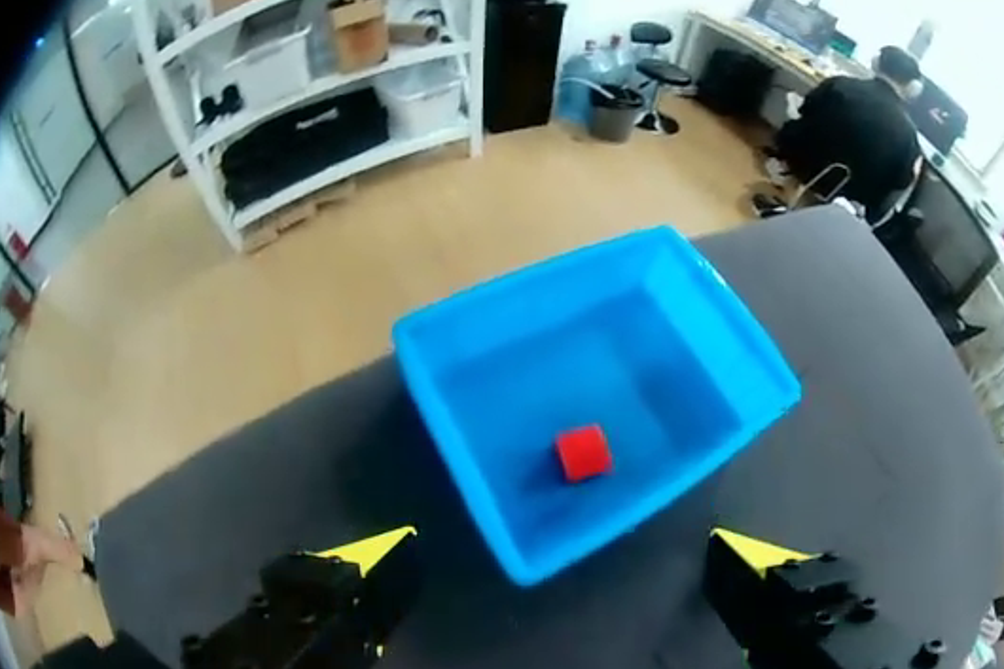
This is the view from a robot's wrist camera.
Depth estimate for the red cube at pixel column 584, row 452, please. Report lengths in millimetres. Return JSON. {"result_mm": 245}
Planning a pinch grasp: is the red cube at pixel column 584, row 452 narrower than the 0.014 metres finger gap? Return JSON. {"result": false}
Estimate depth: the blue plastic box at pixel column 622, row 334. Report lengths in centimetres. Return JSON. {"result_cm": 32.2}
